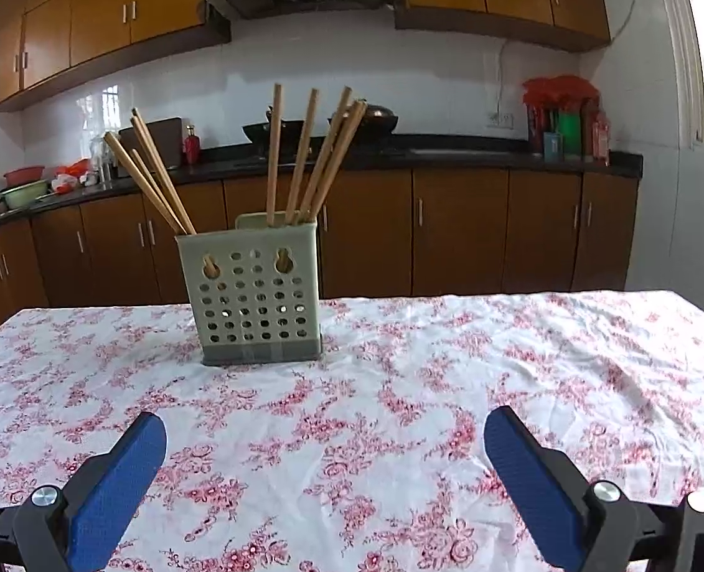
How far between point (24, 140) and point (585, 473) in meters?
3.166

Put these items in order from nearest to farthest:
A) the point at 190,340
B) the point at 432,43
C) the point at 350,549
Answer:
the point at 350,549 < the point at 190,340 < the point at 432,43

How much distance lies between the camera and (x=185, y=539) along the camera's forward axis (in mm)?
187

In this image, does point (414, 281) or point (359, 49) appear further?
point (359, 49)

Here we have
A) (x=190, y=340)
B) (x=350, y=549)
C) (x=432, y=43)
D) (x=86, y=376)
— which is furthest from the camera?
(x=432, y=43)

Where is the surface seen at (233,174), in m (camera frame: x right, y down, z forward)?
(-0.470, -0.453, 1.454)

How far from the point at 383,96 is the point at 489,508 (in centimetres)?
201.7

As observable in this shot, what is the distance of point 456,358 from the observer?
0.393 meters

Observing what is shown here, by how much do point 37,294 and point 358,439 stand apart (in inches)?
82.03

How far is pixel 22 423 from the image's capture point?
0.859ft

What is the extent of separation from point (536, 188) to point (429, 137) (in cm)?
69.5

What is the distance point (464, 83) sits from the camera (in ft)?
6.017

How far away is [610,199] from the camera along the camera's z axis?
1.481 metres

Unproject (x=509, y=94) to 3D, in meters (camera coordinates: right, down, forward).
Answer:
(0.897, -1.076, 1.846)

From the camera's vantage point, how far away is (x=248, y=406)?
0.320 metres

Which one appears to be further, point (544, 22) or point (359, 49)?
point (359, 49)

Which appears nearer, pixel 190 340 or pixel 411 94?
pixel 190 340

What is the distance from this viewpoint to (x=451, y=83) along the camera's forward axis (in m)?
1.837

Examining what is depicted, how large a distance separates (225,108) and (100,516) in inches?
85.27

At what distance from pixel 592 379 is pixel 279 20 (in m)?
2.147

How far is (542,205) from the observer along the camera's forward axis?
150.3cm

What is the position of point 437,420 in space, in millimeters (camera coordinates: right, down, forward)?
(72, 110, 300)

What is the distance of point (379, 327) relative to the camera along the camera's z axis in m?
0.459
